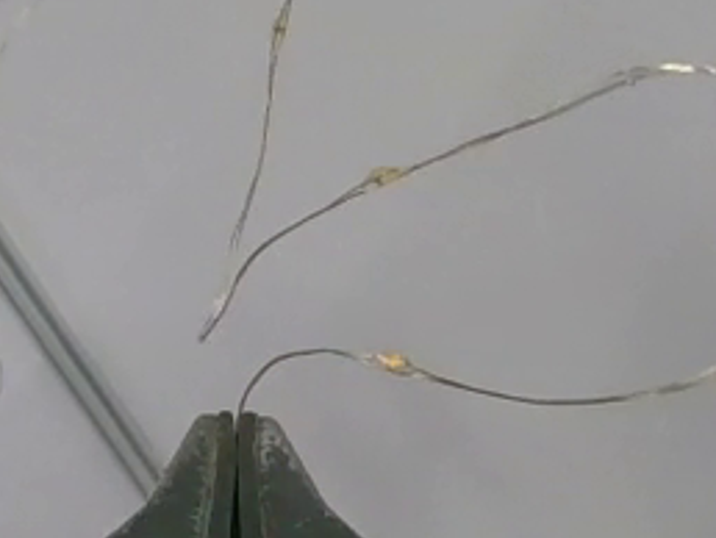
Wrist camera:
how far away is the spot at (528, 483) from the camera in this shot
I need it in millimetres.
854
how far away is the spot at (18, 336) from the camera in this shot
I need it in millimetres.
1070
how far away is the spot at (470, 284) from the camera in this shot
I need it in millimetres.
788
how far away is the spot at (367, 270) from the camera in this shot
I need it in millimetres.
835
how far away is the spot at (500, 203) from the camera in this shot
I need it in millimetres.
740
